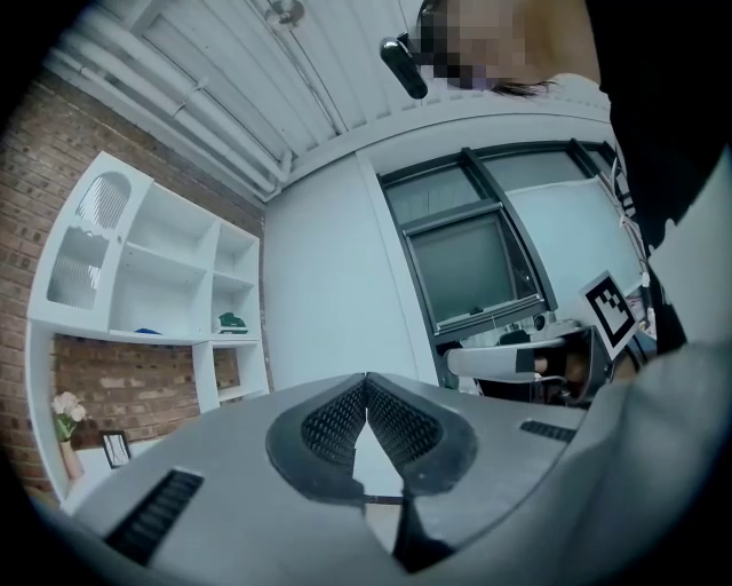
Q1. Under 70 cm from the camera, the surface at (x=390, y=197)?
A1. no

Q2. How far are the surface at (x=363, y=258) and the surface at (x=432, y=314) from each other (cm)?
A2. 66.0 cm

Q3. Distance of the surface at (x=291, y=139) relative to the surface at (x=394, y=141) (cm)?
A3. 92.7 cm

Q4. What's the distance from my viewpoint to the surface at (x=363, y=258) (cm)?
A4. 108.1 cm

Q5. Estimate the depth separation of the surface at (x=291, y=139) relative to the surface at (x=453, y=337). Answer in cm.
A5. 16.7 cm

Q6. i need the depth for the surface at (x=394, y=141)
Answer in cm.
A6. 118.9 cm

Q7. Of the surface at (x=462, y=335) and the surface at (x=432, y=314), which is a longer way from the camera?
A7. the surface at (x=432, y=314)

